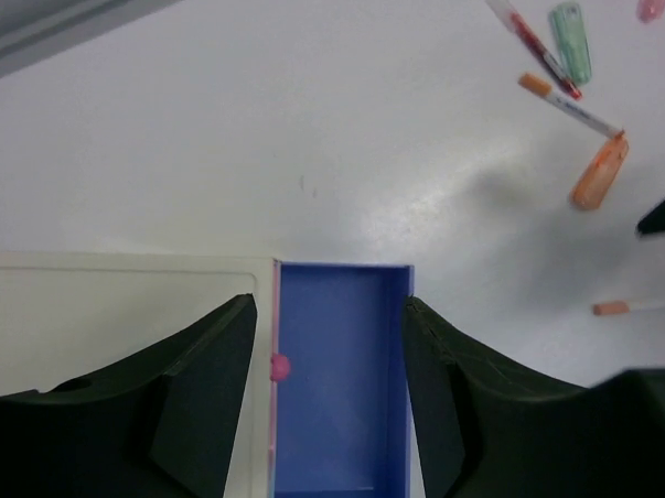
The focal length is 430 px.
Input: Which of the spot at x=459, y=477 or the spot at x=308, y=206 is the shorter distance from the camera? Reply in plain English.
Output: The spot at x=459, y=477 is in front.
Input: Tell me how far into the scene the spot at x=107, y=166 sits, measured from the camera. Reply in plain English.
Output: The depth is 16.6 inches.
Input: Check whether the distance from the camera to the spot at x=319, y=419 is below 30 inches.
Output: Yes
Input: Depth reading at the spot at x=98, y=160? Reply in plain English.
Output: Maybe 16.6 inches.
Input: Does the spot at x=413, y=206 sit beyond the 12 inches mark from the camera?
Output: Yes
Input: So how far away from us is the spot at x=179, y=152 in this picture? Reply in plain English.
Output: Depth: 16.7 inches.
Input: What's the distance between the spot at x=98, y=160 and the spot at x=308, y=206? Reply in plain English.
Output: It's about 8.1 inches.
